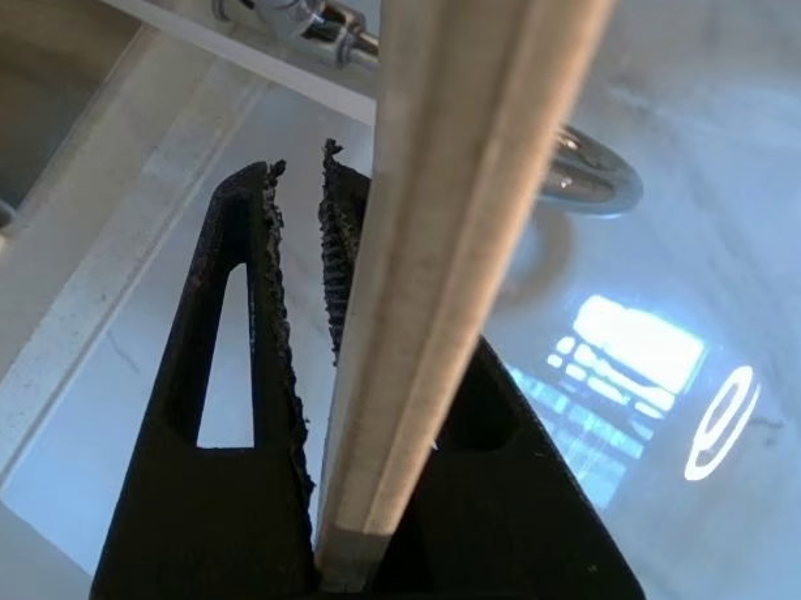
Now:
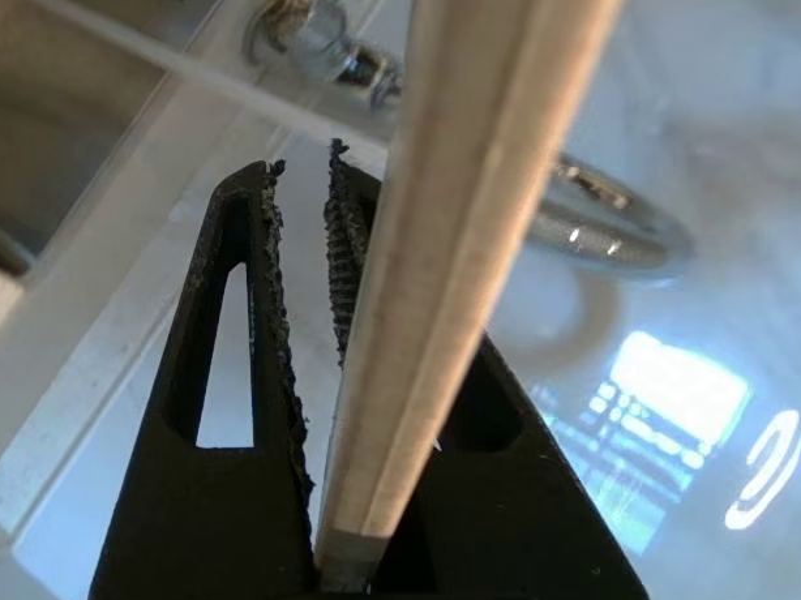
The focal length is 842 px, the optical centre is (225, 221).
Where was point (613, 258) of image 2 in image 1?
[564, 193]
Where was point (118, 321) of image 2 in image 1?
[96, 272]
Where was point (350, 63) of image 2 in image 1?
[316, 18]
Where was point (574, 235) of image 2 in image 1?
hidden
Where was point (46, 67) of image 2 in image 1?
[20, 25]
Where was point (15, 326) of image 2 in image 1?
out of view
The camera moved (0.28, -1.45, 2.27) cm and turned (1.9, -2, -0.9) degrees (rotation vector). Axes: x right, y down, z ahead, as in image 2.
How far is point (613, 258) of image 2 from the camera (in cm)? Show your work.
Same point in image 1: (564, 193)
Lens distortion: small
Corrected for the turn = (564, 193) rotated by (-1.9, 2, 0.9) degrees = (599, 226)
Shift in y = 226 - 258 = -32 px
Pixels from centre = 226 - 221 = 5 px
Depth = (focal length × move down - pixels from centre × move ahead) / shift = (842 × (-1.45) - 5 × 2.27) / (-32) = (-1220.9 - 11.35) / (-32) = -1232.25 / (-32) = 38.5 cm
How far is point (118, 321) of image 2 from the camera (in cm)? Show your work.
Same point in image 1: (96, 272)
Lens distortion: small
Corrected for the turn = (96, 272) rotated by (-1.9, 2, 0.9) degrees = (125, 298)
Shift in y = 298 - 321 = -23 px
Pixels from centre = 298 - 221 = 77 px
Depth = (focal length × move down - pixels from centre × move ahead) / shift = (842 × (-1.45) - 77 × 2.27) / (-23) = (-1220.9 - 174.79) / (-23) = -1395.69 / (-23) = 60.7 cm
